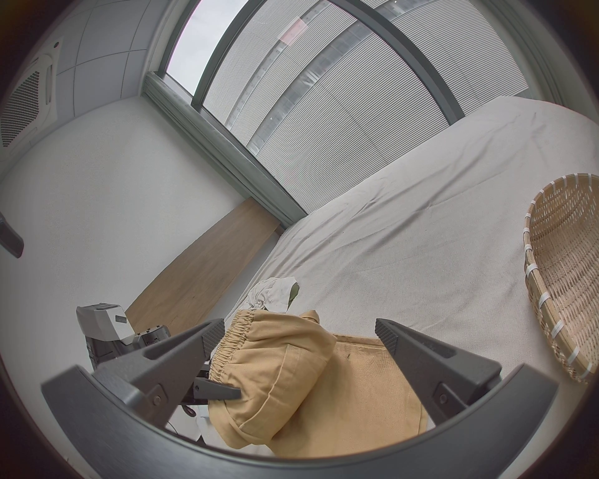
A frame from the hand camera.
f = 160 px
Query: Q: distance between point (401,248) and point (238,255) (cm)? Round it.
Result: 108
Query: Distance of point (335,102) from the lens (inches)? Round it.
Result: 34
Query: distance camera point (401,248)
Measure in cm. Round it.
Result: 34
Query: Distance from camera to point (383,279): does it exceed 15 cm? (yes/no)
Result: yes
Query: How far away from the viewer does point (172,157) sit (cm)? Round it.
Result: 113
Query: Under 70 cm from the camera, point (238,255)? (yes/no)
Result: no
